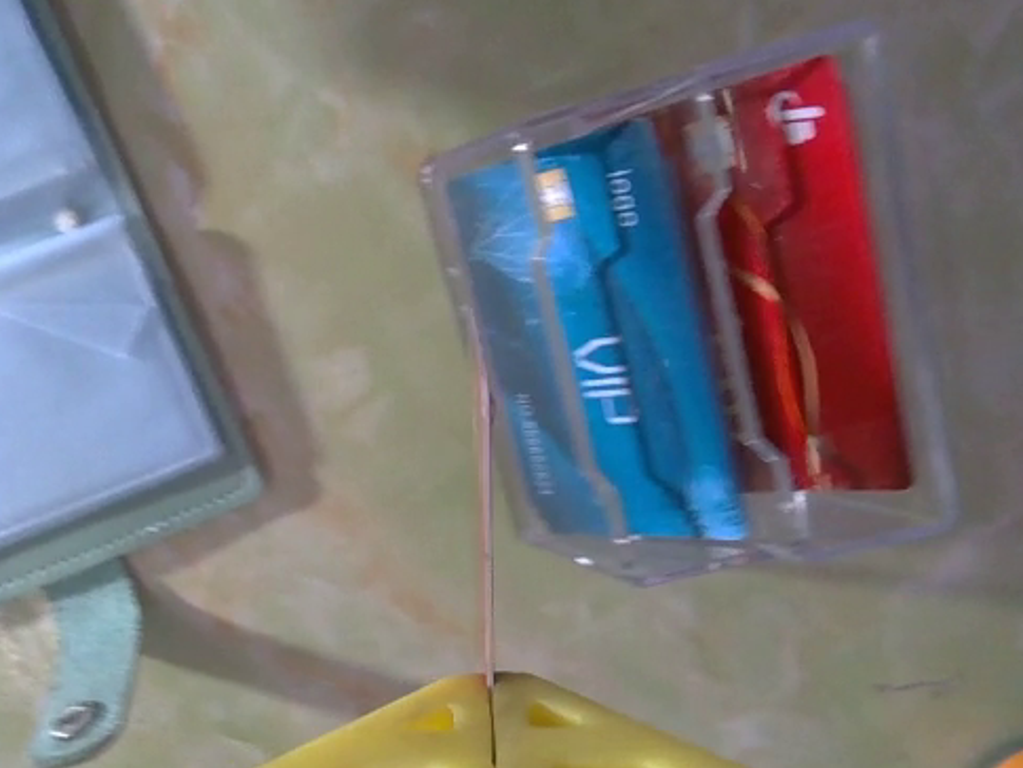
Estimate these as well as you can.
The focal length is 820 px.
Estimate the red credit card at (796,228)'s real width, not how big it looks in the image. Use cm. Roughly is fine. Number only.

3

